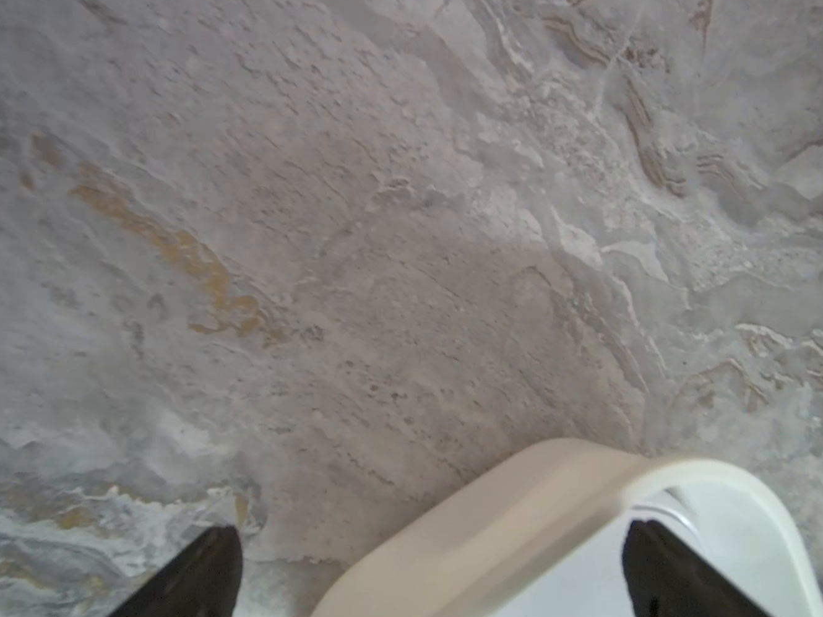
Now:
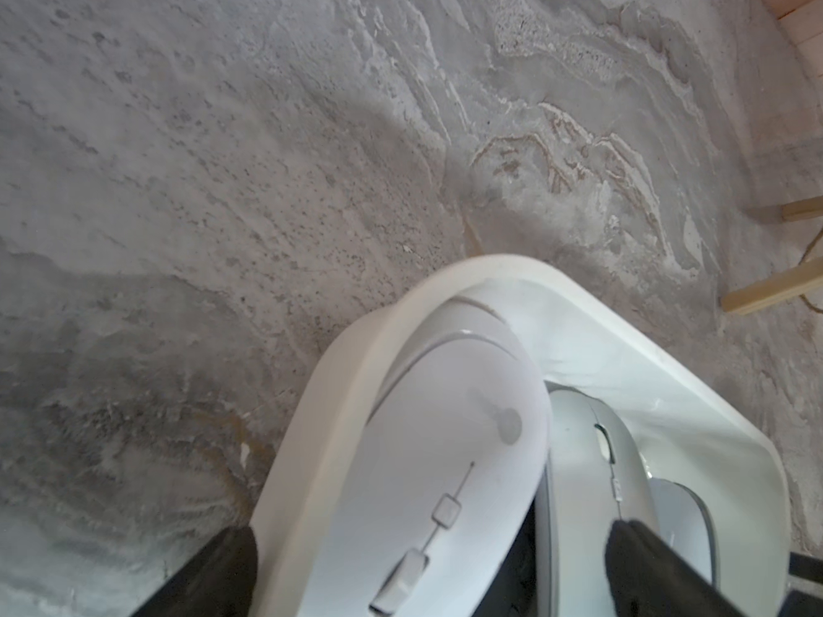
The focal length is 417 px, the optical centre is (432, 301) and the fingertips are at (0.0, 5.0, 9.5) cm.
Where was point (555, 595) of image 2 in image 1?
out of view
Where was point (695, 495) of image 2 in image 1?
out of view
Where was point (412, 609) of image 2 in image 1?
out of view
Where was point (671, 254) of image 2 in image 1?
out of view
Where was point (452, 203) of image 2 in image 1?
[650, 450]
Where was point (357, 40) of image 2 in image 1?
[571, 328]
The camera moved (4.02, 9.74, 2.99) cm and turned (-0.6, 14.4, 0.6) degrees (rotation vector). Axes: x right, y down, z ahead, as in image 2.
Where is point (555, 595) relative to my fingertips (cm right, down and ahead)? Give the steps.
Same point in image 1: out of view, so can't triangulate
Estimated depth: about 13.7 cm
Right of the camera: about 4.0 cm
Down from the camera: about 9.1 cm
From the fingertips = (right, down, depth) - fingertips = (4.0, 9.1, 13.7) - (0.0, 5.0, 9.5) = (4.0, 4.1, 4.2) cm
Would closing now pinch that exact spot? no
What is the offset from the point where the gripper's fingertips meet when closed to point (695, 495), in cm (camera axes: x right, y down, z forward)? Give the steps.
Same point in image 1: out of view, so can't triangulate
Estimated depth: about 20.8 cm
Right of the camera: about 13.1 cm
Down from the camera: about 9.1 cm
From the fingertips = (right, down, depth) - fingertips = (13.1, 9.1, 20.8) - (0.0, 5.0, 9.5) = (13.1, 4.1, 11.3) cm
Would closing now pinch that exact spot? no
